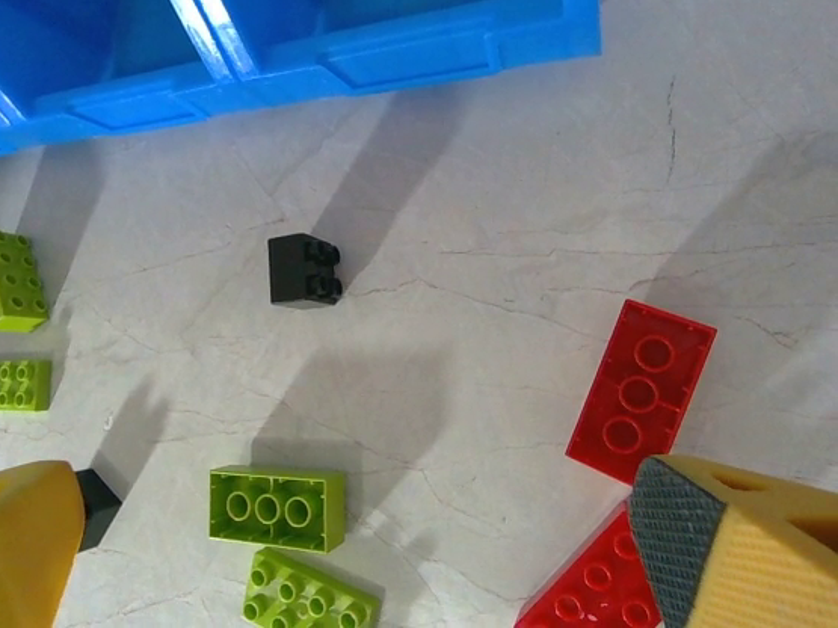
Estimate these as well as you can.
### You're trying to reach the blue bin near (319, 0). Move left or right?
left

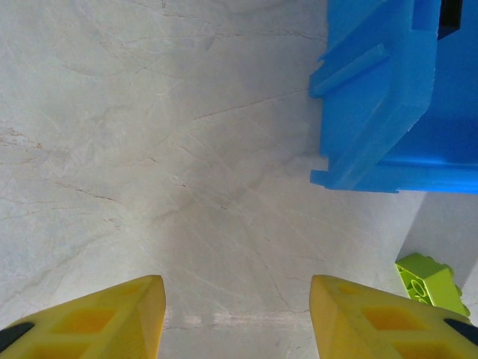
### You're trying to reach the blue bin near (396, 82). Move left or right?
right

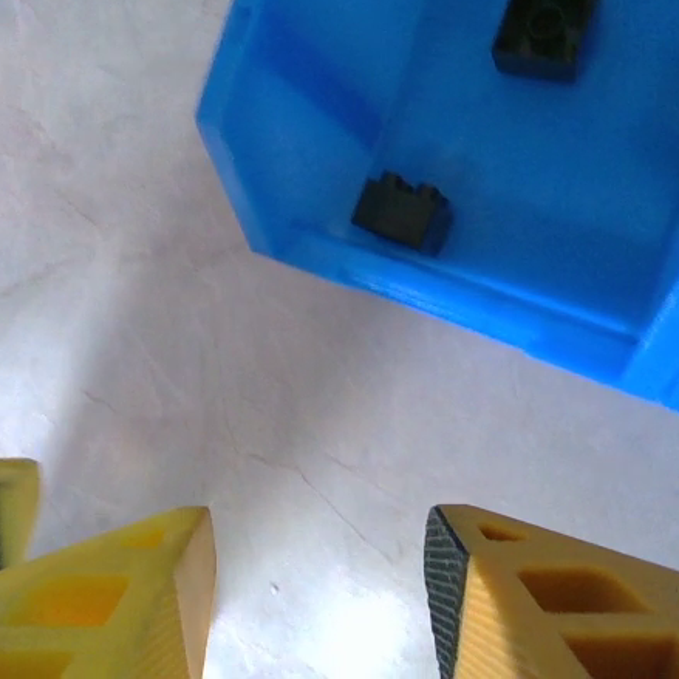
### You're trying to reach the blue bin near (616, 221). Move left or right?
right

